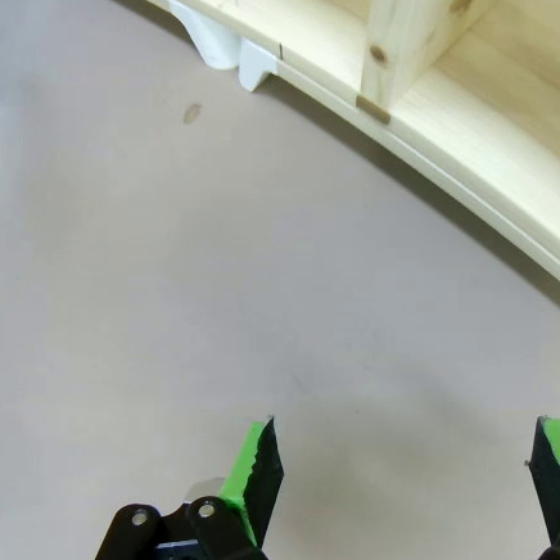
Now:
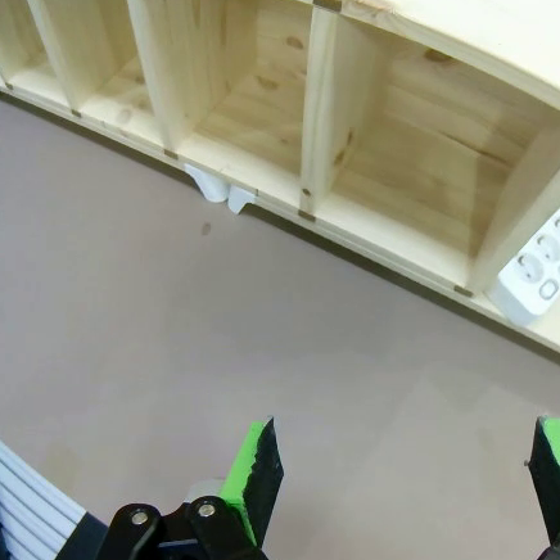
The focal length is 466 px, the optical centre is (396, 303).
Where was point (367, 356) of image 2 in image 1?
[441, 404]
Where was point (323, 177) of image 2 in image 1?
[420, 32]
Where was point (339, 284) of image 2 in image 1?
[415, 253]
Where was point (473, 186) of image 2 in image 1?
out of view
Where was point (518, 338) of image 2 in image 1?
out of view
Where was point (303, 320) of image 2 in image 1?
[333, 313]
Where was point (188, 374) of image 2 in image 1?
[114, 376]
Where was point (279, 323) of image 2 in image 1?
[286, 310]
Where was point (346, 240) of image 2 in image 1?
[445, 175]
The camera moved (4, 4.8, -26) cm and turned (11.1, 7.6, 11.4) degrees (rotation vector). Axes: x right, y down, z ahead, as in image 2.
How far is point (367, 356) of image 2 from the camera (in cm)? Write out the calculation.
In image 1: (441, 404)
Lens distortion: small
Corrected for the turn = (441, 404) rotated by (-11.1, -7.6, -11.4) degrees = (410, 497)
Parallax in y = 497 - 356 = 141 px
Pixels from centre = 497 - 303 = 194 px
Depth = (focal length * move down - pixels from centre * move ahead) / parallax = (466 * 4.8 - 194 * (-26)) / 141 = (2236.8 - (-5044)) / 141 = 7280.8 / 141 = 51.6 cm
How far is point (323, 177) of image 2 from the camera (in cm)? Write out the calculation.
In image 1: (420, 32)
Lens distortion: too large to triangulate
Estimated depth ≈ 44.4 cm
